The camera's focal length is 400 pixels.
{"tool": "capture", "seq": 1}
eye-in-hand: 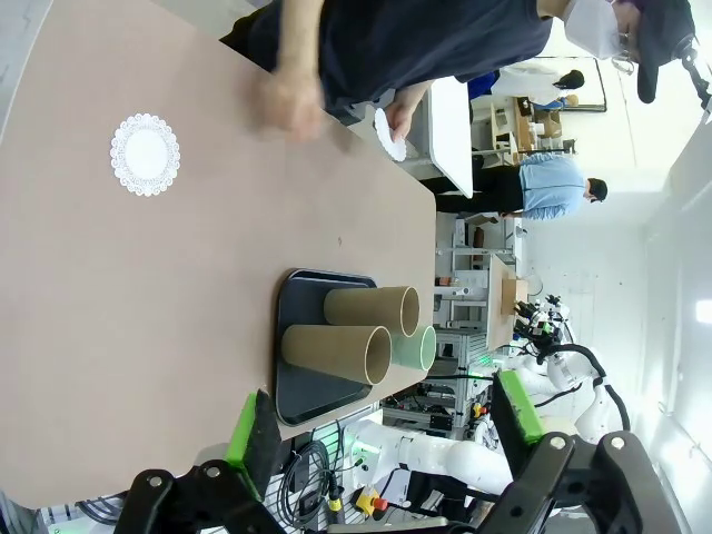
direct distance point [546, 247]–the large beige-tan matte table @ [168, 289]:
4941 millimeters
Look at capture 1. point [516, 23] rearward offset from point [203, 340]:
111 millimeters
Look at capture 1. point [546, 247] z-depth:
4629 millimeters
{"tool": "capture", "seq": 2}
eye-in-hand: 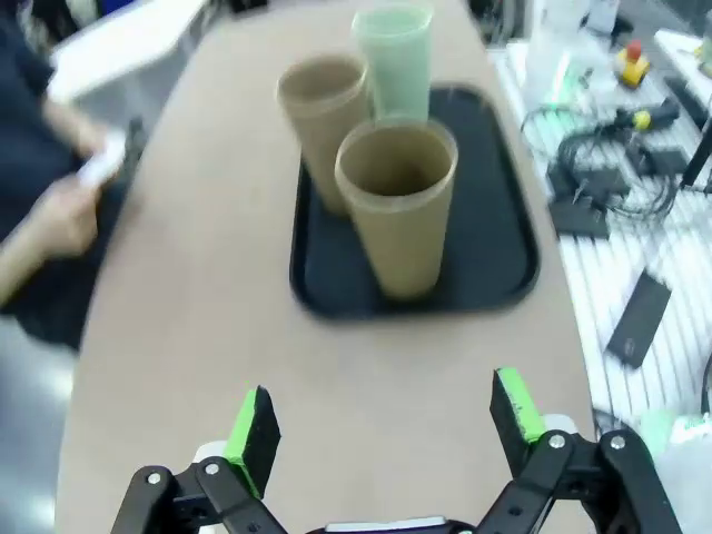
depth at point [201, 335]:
424 millimeters
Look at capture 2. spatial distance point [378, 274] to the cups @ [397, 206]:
124 millimeters
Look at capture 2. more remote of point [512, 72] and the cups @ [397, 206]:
point [512, 72]
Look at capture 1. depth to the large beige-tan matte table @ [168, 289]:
445 millimeters
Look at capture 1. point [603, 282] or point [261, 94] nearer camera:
point [261, 94]
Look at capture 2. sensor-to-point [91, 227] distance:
468 millimeters
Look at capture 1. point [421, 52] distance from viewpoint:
658 millimeters
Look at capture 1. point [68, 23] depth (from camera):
291 millimeters
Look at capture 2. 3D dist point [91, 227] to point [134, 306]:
131 millimeters
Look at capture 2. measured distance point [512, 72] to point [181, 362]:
839 millimeters
